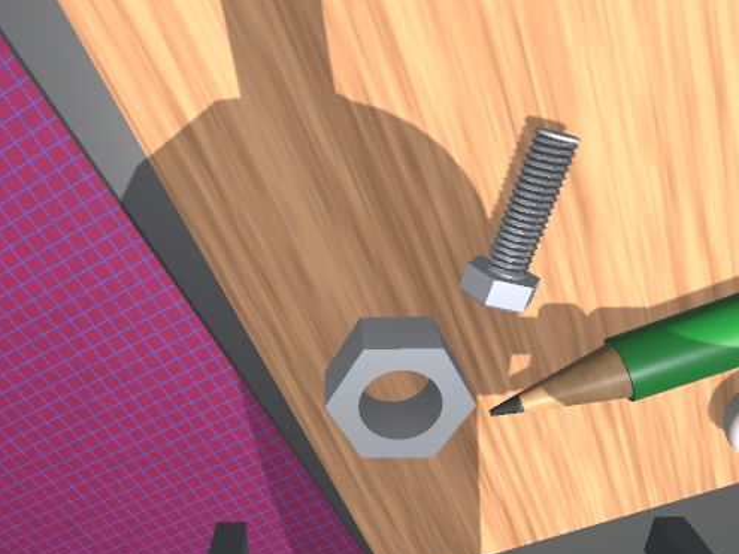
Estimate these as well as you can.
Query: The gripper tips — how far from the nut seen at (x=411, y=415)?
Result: Approx. 1.9 in
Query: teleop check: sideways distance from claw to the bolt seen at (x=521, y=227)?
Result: 0.8 in to the right
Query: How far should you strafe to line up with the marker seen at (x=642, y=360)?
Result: 2.1 in to the right
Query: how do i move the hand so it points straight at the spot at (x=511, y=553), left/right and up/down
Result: 1.5 in to the right, 2.6 in down
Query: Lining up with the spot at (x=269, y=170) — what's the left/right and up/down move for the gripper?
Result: 1.4 in to the left, 2.2 in up
